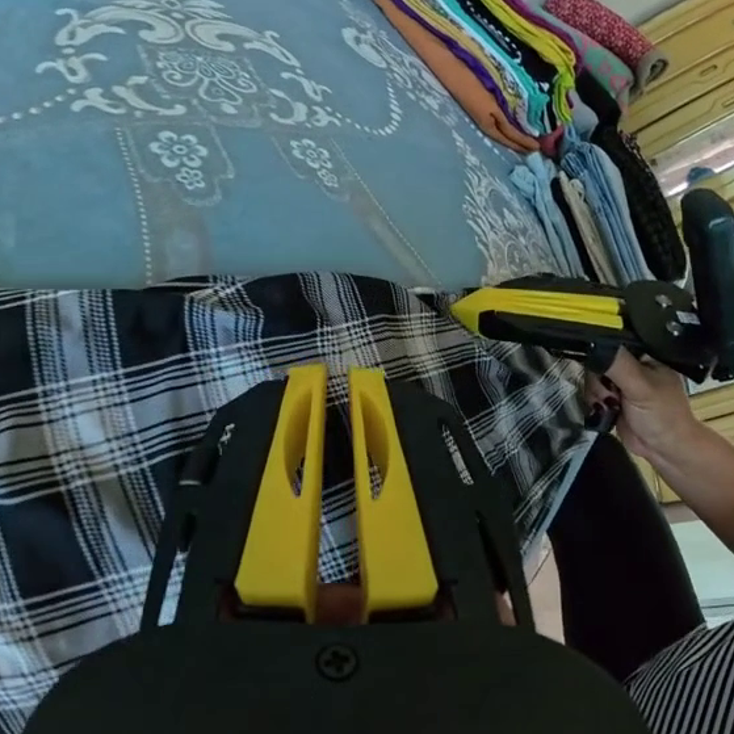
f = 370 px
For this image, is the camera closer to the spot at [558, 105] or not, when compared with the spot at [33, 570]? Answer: no
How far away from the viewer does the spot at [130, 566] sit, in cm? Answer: approx. 15.7 cm
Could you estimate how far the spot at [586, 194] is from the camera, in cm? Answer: approx. 65.4 cm
